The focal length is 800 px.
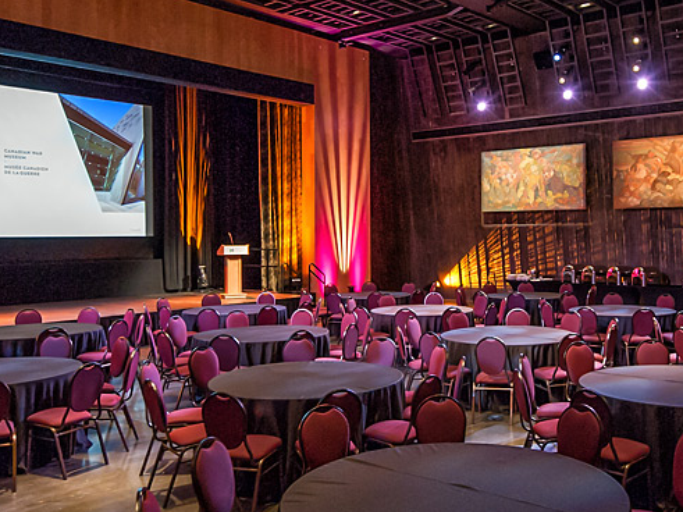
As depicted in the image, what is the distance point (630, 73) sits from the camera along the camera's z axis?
1587 cm

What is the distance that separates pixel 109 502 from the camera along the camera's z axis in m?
5.65

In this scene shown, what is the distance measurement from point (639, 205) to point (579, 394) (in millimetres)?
12003

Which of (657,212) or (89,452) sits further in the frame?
(657,212)

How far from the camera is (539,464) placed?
354cm

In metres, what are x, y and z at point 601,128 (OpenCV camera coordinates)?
(5.48, -2.64, 16.42)

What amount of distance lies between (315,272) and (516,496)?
14.5 meters

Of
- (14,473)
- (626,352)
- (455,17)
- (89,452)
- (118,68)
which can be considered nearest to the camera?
(14,473)

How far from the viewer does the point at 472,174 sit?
18.6m

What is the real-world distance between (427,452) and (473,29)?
14926mm

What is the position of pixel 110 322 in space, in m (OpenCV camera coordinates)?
(-3.51, 1.06, 12.67)

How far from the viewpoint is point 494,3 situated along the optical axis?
604 inches

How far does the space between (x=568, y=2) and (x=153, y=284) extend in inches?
387

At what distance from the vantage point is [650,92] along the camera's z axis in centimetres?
1567

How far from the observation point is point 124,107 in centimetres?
1579

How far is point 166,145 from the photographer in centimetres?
1648

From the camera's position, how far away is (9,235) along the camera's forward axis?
45.7ft

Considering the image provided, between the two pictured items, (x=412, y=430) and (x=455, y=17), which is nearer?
(x=412, y=430)

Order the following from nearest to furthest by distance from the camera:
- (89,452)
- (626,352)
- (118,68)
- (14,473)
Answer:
(14,473) < (89,452) < (626,352) < (118,68)

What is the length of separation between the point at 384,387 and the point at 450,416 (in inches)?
50.5

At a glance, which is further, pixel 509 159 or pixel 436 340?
pixel 509 159

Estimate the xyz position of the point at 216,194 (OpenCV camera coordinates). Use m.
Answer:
(-2.57, -1.26, 17.38)

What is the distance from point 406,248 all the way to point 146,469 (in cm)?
1380
